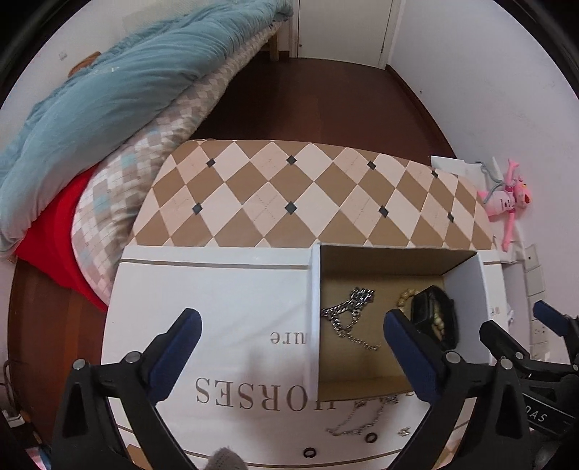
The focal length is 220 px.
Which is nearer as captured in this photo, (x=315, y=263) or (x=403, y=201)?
(x=315, y=263)

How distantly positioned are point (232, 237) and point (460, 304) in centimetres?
27.6

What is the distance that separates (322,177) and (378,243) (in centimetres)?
11.5

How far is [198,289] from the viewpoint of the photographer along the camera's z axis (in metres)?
0.225

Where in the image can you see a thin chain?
[356, 421]

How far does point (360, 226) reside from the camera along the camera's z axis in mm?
260

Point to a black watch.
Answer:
[432,315]

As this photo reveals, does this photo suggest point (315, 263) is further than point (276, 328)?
No

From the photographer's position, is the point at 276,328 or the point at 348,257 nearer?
the point at 348,257

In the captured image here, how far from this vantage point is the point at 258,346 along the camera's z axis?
0.203 metres

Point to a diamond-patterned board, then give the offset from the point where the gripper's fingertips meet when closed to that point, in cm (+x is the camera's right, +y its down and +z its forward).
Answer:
(290,195), offset (-0.1, -9.8, 14.7)

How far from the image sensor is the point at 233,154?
308 millimetres

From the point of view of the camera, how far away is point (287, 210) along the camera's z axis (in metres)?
0.268

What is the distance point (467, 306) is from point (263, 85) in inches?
63.76

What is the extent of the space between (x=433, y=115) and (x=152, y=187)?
1534mm

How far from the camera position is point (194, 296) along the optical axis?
0.222 metres

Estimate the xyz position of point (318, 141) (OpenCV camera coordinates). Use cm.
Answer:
(13.3, -50.1, 98.3)

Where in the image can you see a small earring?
(404,431)

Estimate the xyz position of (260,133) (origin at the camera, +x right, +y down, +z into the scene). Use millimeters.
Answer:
(-150, -554, 999)

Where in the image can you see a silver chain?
(349, 313)

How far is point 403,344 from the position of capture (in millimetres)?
85

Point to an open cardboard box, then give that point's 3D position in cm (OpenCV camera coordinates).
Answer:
(467, 289), at (19.1, 4.8, 18.1)

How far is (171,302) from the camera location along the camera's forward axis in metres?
0.217
